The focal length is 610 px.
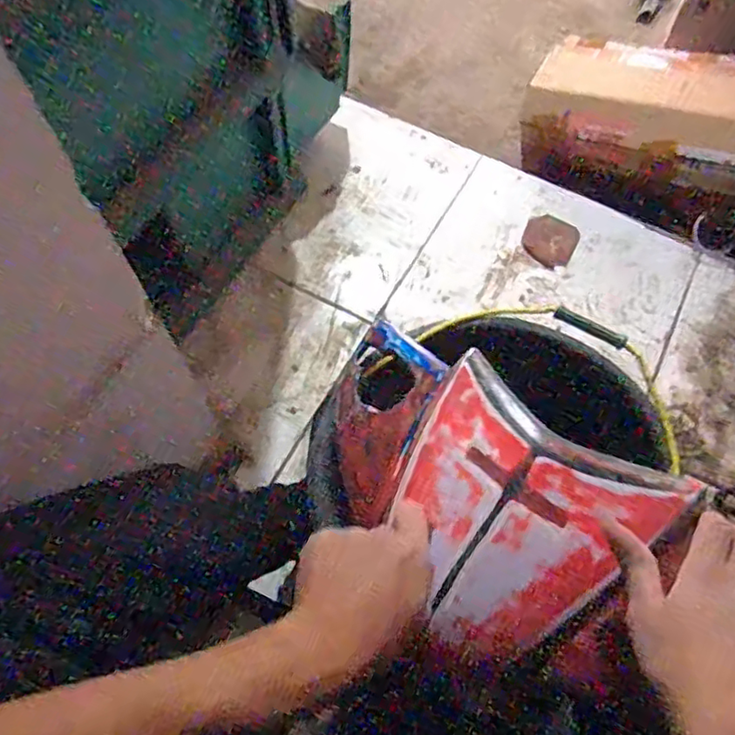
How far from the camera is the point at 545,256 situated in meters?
0.957

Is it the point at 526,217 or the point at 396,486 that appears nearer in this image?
the point at 396,486

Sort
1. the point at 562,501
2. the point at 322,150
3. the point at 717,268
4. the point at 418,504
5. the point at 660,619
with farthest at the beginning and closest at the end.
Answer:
the point at 322,150
the point at 717,268
the point at 418,504
the point at 562,501
the point at 660,619

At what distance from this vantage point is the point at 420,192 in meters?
1.028

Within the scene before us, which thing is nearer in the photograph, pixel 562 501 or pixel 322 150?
pixel 562 501

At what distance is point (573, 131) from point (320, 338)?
578 millimetres

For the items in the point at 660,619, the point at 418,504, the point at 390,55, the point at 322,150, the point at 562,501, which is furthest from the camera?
the point at 390,55

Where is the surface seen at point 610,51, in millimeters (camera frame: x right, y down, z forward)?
(425, -546, 1071)

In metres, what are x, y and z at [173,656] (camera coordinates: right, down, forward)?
(-0.104, 0.157, 0.328)

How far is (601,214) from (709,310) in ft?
0.769

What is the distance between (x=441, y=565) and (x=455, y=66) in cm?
123.1

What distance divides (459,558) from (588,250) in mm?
699

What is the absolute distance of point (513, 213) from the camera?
100.0 centimetres

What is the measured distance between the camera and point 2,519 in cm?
29.1

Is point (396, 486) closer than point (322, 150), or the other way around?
point (396, 486)

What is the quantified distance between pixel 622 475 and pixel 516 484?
7.0 centimetres

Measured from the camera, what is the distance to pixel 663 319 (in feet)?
2.954

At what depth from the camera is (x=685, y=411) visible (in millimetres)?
834

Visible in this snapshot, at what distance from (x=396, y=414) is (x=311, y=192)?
597 mm

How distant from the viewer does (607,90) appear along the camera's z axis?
1050mm

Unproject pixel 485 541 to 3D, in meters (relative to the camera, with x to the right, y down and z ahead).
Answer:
(0.081, 0.119, 0.404)

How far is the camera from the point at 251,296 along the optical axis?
88.8 centimetres

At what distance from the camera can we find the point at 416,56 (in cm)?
137.1
